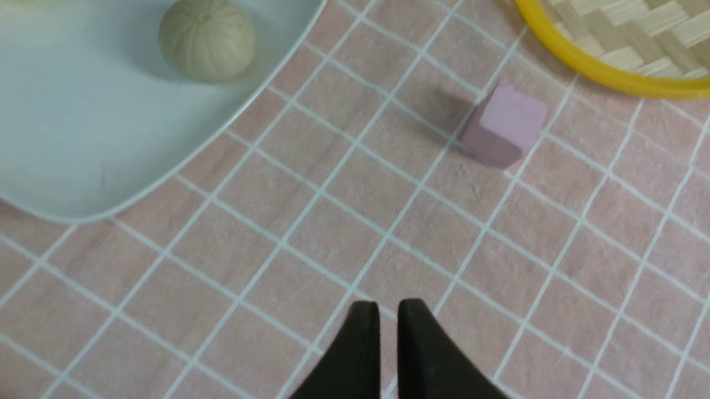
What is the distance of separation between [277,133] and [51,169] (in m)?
0.128

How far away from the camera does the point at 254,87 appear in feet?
0.998

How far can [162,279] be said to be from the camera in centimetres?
28.3

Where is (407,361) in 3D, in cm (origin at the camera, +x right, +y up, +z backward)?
(0.8, -3.0, -9.9)

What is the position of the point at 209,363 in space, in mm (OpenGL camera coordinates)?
(-85, -84, -274)

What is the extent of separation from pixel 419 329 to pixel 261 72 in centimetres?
25.0

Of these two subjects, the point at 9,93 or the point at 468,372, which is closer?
the point at 468,372

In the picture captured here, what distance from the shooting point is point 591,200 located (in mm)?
332

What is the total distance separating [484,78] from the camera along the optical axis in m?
0.346

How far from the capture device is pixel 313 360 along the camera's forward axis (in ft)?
0.924

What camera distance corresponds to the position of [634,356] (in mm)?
307

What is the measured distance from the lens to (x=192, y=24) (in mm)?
277

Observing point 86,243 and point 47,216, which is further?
point 86,243

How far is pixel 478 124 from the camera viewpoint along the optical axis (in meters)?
0.299

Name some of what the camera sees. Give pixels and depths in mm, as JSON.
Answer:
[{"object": "small pink cube", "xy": [501, 124], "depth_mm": 298}]

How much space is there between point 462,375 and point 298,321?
8.45 inches

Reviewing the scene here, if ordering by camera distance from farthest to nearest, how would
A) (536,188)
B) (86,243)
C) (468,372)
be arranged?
1. (536,188)
2. (86,243)
3. (468,372)

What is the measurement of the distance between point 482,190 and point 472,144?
30mm
